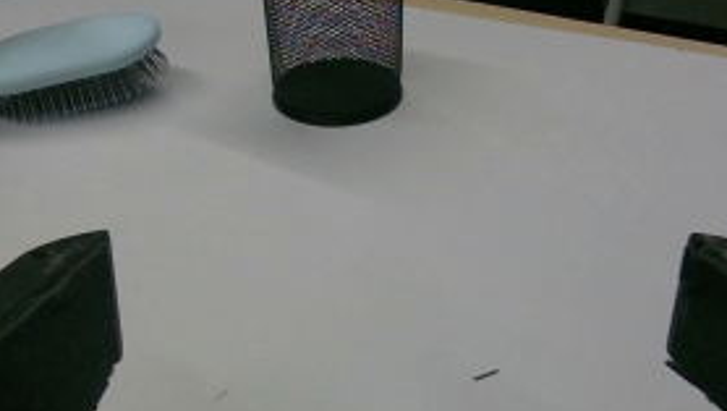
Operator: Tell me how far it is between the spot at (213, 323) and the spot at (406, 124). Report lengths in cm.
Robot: 17.3
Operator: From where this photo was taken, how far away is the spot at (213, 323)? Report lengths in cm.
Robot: 21.8
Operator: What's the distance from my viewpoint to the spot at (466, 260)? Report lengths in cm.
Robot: 24.5
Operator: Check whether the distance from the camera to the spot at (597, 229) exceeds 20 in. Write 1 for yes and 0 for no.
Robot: 0
